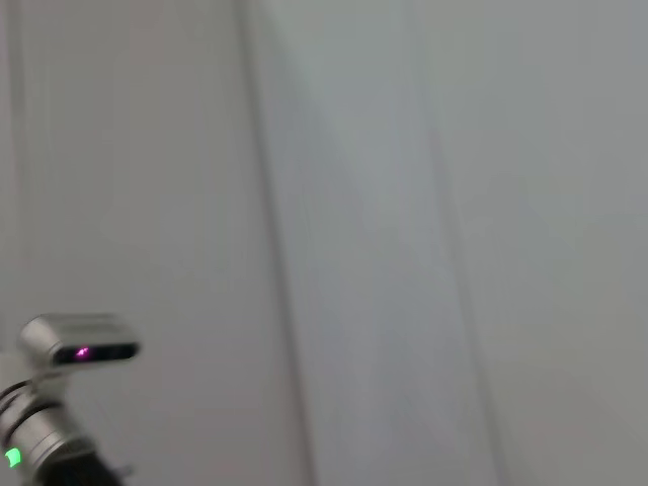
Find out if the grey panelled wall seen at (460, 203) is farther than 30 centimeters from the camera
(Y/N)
Y
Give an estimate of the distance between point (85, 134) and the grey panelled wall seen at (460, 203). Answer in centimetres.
54.4
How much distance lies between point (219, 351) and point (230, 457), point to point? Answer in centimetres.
15.5
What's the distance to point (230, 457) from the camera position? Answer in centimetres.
91.9
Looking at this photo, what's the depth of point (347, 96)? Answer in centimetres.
79.5
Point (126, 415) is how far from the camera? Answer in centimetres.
86.1
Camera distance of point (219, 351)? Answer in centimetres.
93.7
